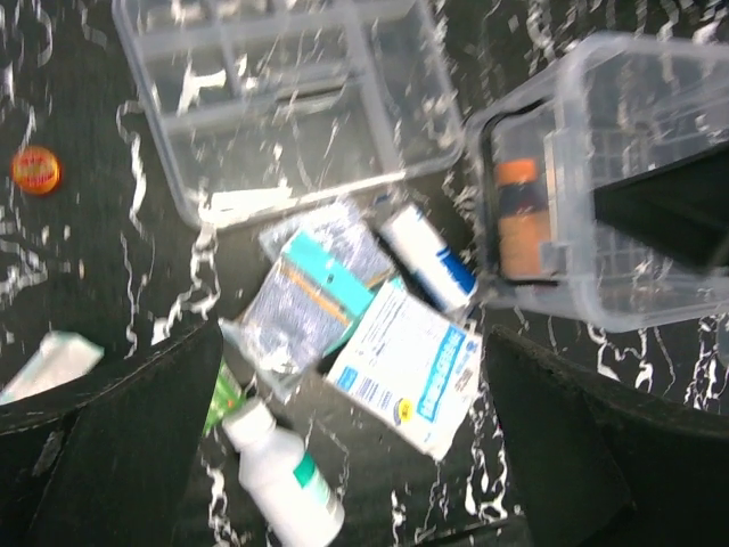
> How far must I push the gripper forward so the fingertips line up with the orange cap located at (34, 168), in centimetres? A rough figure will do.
13
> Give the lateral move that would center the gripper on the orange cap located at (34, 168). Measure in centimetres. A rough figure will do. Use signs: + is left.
+19
